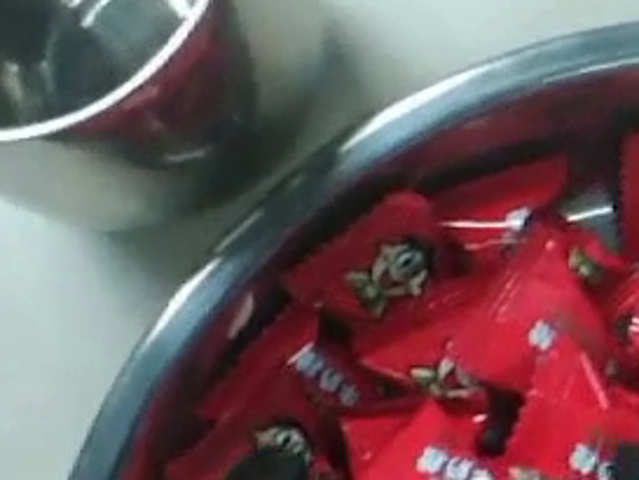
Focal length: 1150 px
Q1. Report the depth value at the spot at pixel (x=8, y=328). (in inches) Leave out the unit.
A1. 9.9

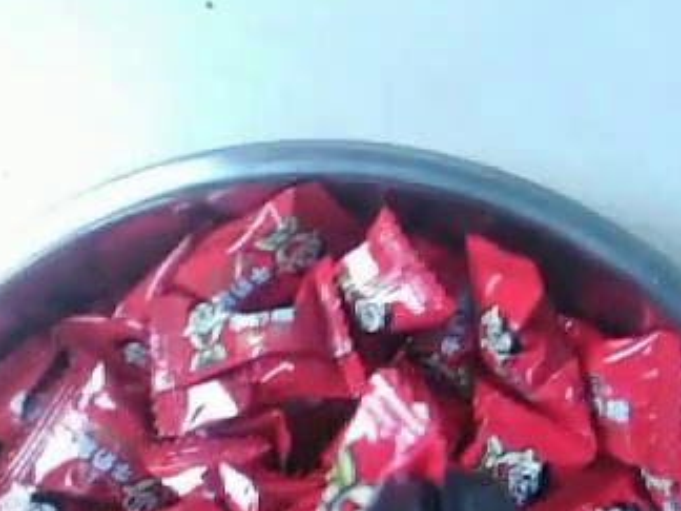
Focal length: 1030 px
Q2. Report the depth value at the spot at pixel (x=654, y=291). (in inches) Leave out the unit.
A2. 7.5

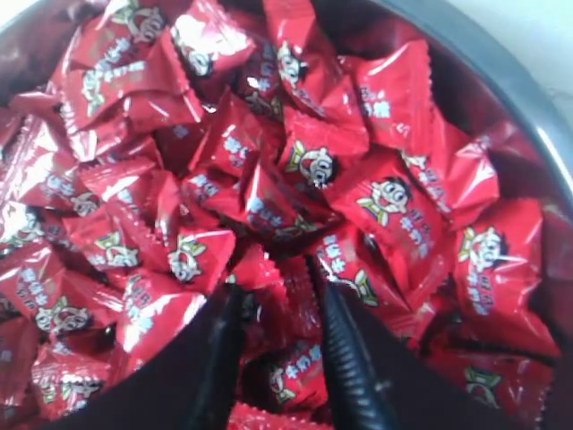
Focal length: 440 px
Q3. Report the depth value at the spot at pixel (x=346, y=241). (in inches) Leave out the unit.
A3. 5.3

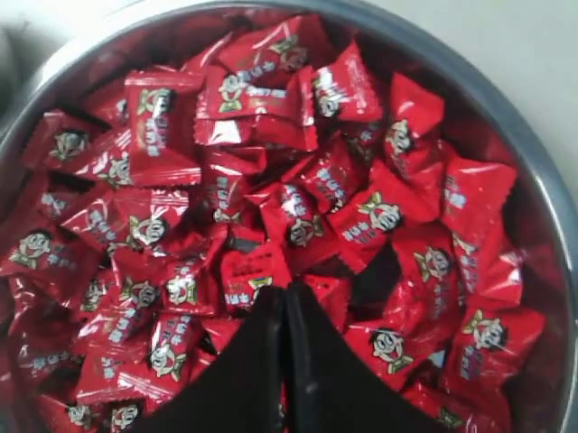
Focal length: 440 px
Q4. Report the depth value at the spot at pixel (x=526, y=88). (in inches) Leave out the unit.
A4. 6.7

